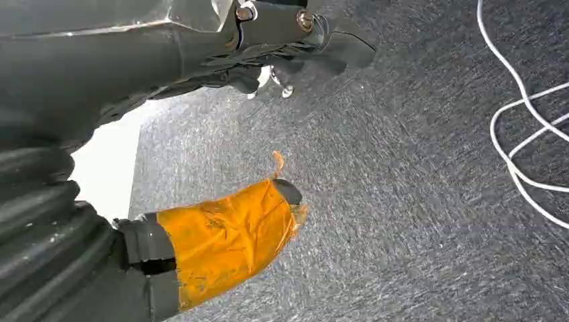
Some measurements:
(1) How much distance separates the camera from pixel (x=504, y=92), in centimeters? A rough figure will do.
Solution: 59 centimeters
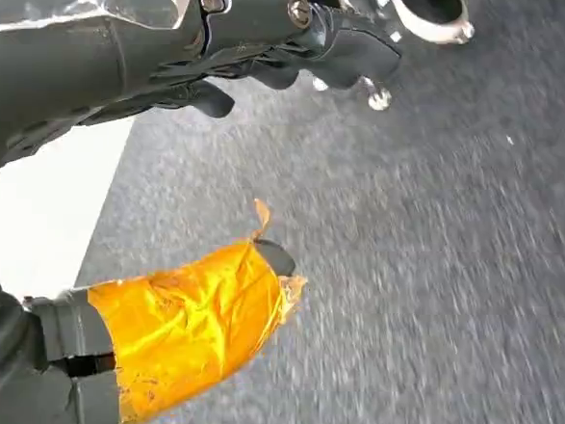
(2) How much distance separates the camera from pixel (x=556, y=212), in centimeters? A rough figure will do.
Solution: 61 centimeters
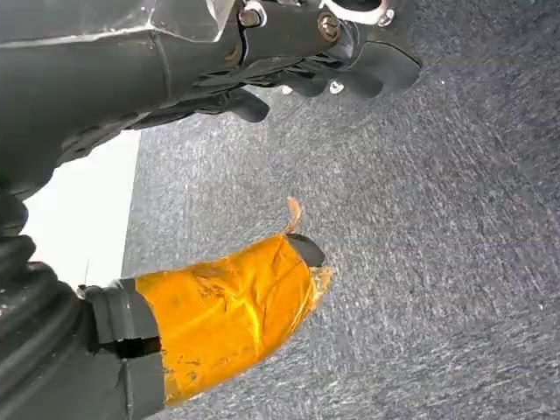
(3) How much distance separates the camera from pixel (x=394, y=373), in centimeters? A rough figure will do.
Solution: 62 centimeters
